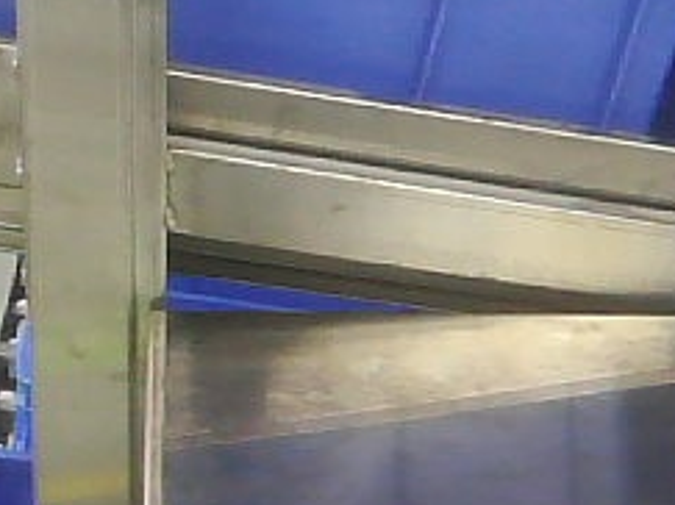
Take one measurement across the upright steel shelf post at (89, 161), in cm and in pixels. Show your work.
True size: about 6.4 cm
Endpoints: (26, 162), (167, 161)
Size in pixels = sqrt((167 - 26)^2 + (162 - 161)^2) = 141 px
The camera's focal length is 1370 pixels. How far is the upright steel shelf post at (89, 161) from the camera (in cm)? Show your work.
Distance from the camera = focal length * true size / size in pixels = 1370 * 6.4 / 141 = 62.2 cm
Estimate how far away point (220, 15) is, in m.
0.688
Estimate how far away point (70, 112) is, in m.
0.605
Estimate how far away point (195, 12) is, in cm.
68.6
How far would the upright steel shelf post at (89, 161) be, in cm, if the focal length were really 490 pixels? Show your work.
Distance from the camera = focal length * true size / size in pixels = 490 * 6.4 / 141 = 22.2 cm
